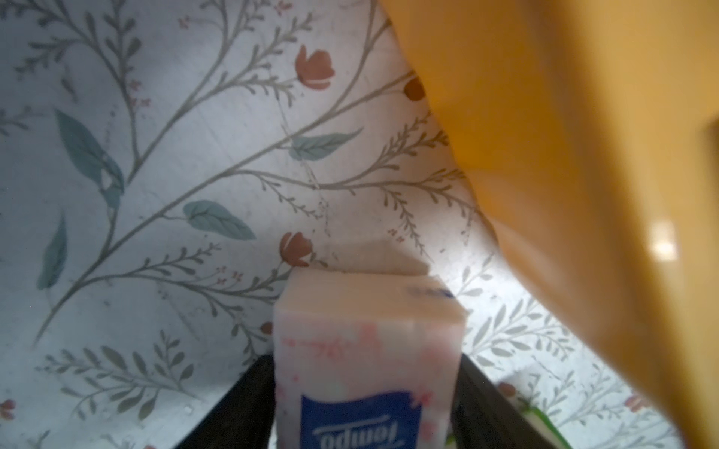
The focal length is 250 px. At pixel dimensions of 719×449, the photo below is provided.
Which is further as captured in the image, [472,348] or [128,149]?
[472,348]

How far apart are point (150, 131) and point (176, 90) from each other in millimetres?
14

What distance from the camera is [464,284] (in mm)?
92

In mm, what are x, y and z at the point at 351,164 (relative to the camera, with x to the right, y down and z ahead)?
(-2, -18, 81)

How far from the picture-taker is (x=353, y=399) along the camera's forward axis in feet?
0.217

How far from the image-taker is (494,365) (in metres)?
0.101

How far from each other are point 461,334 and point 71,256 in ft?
0.405

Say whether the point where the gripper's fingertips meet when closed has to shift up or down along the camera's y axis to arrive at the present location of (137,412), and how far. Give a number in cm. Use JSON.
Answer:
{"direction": "down", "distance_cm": 1.8}

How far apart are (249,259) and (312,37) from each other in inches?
2.65

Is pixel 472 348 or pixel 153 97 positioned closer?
pixel 153 97

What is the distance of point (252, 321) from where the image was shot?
9.1cm

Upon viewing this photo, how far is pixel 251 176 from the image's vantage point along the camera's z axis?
0.263ft

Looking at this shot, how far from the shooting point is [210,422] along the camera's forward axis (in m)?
0.063

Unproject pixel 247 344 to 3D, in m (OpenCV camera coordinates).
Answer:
(-0.041, 0.042, 0.093)

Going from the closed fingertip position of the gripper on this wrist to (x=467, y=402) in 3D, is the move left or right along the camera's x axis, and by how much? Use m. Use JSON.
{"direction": "right", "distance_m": 0.032}

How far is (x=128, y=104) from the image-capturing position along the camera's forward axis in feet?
0.241

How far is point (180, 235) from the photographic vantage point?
0.083 metres

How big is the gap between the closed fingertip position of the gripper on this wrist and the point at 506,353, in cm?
5.9

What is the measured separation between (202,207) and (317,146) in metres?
0.042

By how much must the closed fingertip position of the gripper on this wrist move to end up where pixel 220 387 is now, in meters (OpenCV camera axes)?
(-0.054, 0.008, 0.002)

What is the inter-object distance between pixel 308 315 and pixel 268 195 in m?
0.039

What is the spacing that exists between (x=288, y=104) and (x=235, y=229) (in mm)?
41

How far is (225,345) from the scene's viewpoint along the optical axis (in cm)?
9.3

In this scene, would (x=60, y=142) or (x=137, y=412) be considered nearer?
(x=60, y=142)

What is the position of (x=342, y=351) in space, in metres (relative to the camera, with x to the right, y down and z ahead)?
(-0.004, 0.030, 0.063)
